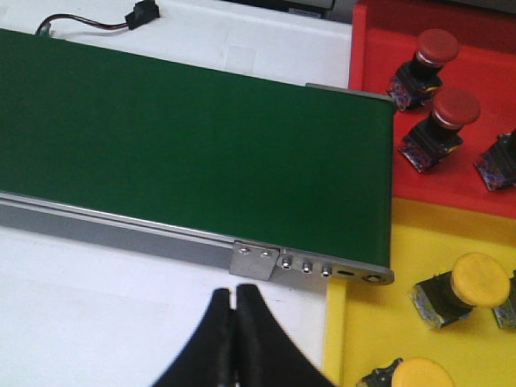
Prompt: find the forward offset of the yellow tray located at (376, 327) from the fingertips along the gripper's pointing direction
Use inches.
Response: 7.4 inches

